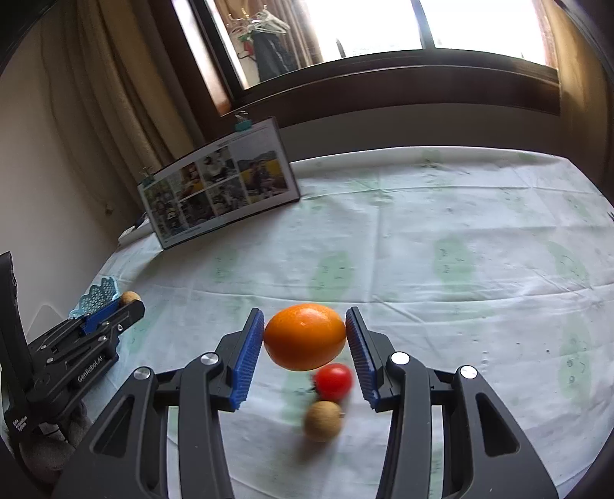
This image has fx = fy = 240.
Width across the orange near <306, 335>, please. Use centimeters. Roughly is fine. Close to 4cm.
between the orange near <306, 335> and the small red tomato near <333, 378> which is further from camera The small red tomato is the more distant one.
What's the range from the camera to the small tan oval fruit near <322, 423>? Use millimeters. It's roughly 115mm from the lens.
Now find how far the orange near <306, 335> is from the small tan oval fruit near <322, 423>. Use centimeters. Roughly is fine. Estimated: 7cm.
